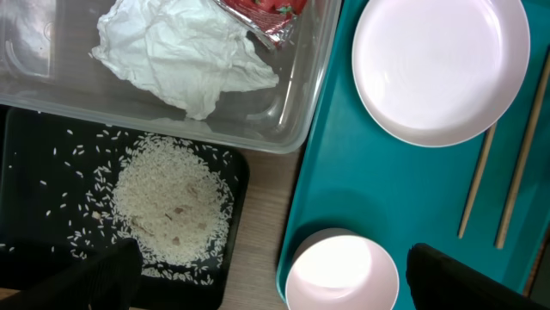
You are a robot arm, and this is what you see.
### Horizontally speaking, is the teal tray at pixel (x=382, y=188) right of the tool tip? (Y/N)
Y

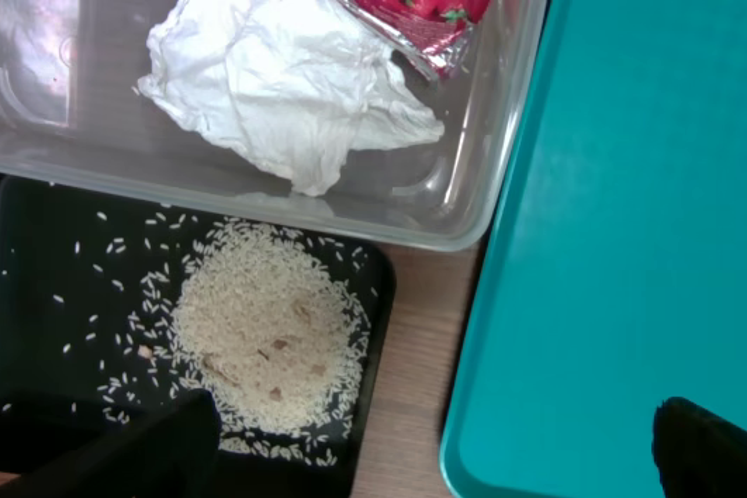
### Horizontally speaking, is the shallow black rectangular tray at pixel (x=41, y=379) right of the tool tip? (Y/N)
N

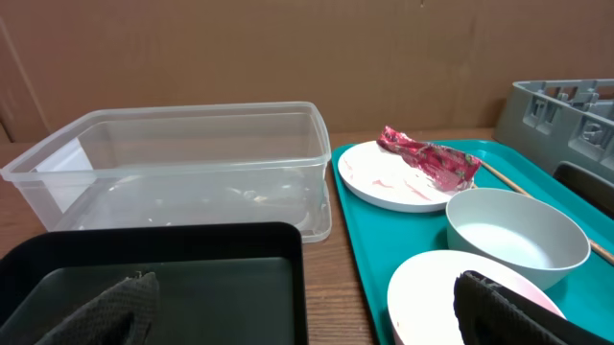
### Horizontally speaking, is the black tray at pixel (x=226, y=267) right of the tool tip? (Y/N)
N

